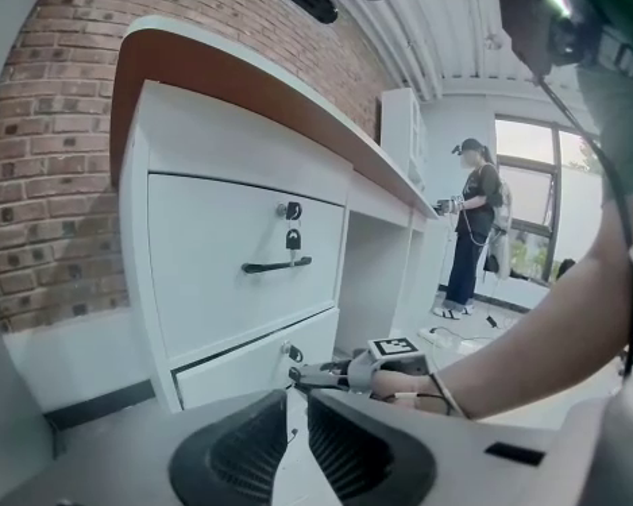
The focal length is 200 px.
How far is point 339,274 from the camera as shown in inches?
14.93

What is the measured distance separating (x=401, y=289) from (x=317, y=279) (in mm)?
594

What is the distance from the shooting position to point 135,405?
0.414 m

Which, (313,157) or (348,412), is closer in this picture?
(348,412)

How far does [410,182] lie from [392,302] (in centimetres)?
53.1

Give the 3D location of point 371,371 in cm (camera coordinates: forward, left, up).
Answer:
(22.0, -7.1, -14.3)

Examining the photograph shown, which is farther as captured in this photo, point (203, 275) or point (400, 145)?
point (400, 145)

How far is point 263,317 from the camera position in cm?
24.4

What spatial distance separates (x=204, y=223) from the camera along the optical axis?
170 millimetres

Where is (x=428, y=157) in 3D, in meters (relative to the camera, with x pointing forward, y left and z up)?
(2.423, -1.440, 1.260)

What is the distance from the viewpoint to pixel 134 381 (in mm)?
432

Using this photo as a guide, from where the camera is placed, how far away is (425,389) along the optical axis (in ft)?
0.599

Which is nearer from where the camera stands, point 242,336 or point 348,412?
point 348,412

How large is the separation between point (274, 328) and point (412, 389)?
188 mm

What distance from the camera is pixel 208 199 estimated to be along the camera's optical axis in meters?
0.170

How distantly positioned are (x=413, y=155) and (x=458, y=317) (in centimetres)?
143.1

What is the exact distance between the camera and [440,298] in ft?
6.702
